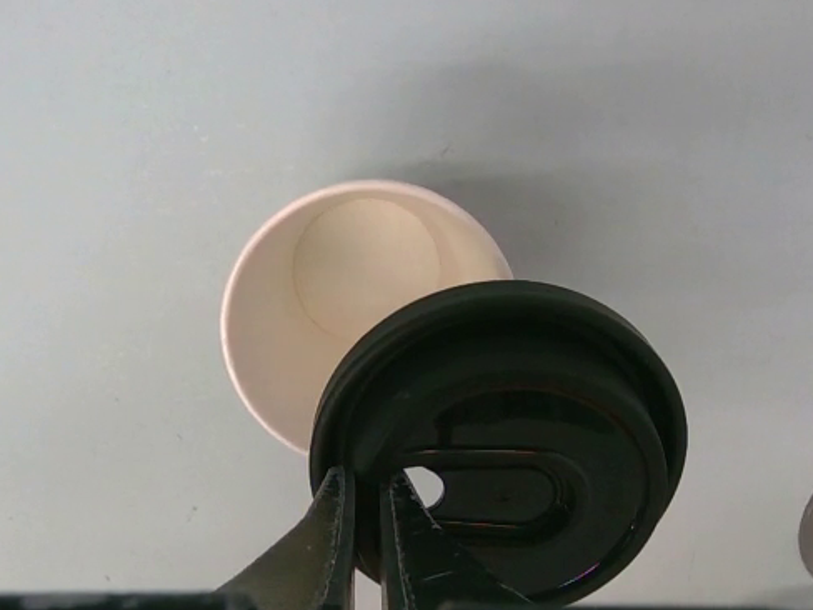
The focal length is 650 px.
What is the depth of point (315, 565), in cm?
8.7
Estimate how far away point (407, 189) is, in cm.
17.6
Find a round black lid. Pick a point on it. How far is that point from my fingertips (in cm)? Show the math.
Where the fingertips would meet: at (370, 476), depth ≈ 14.9 cm
Round black lid: at (500, 435), depth ≈ 14.0 cm
Forward = object depth − fingertip depth = 14.0 − 14.9 = -0.9 cm
Right of the fingertips ≈ 2.8 cm
Down from the fingertips ≈ -1.0 cm
Straight-line distance = √(forward² + right² + down²) = √((-0.9)² + 2.8² + (-1.0)²) = 3.1 cm
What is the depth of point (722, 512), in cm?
32.9
